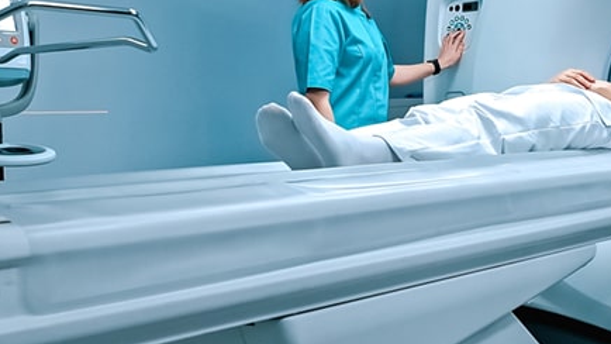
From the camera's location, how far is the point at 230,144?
3098 millimetres

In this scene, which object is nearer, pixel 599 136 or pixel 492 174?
pixel 492 174

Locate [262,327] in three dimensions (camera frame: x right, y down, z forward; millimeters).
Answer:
(-46, 174, 1102)

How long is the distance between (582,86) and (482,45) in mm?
443

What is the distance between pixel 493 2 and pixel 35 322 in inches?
71.4

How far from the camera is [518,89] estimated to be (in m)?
1.99

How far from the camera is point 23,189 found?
1.21m

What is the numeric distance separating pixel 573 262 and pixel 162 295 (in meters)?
0.85

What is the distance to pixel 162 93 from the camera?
9.29 ft

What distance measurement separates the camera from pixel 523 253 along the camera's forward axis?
4.66 feet

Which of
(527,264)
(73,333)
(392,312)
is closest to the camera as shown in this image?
(73,333)

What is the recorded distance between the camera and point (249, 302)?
102 cm

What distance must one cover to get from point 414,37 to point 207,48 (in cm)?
145

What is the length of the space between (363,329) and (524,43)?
135 centimetres

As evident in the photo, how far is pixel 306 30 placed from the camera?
91.2 inches

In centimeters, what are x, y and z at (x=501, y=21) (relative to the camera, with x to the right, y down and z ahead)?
(49, -38, 240)

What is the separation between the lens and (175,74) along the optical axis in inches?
113

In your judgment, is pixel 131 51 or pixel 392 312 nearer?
pixel 392 312

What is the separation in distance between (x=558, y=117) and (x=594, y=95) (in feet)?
0.54

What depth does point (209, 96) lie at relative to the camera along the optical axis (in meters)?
3.02

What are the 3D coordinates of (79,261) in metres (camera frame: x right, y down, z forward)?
(-0.19, 0.08, 0.87)

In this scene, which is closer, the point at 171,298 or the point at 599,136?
the point at 171,298

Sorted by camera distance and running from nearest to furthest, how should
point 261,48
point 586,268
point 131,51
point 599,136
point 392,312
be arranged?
point 392,312 → point 599,136 → point 586,268 → point 131,51 → point 261,48
